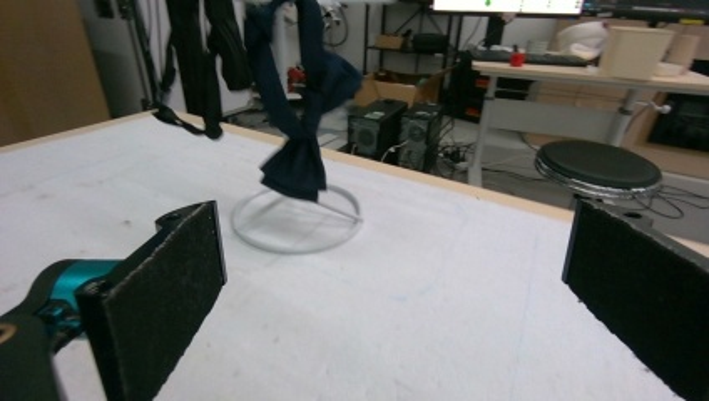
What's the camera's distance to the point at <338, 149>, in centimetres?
185.3 cm.
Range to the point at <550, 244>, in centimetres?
35.0 cm.
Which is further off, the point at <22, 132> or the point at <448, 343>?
The point at <22, 132>.
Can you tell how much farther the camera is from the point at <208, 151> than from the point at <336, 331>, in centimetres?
27.5 cm.
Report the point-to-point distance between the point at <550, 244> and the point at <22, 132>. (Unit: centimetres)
215.2 cm.
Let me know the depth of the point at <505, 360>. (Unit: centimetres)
23.8 cm.
